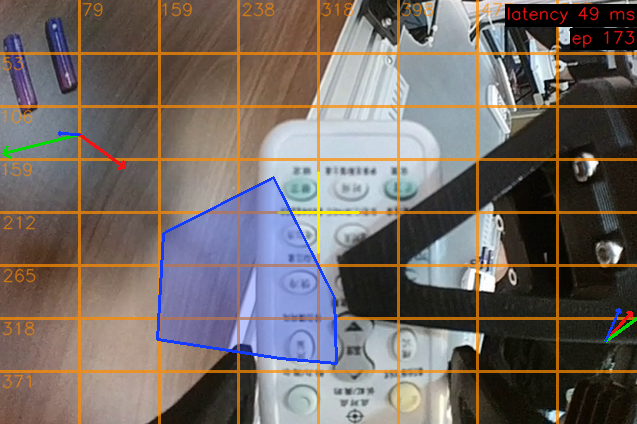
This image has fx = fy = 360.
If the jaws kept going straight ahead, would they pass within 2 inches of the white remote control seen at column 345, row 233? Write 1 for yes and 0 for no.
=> 1
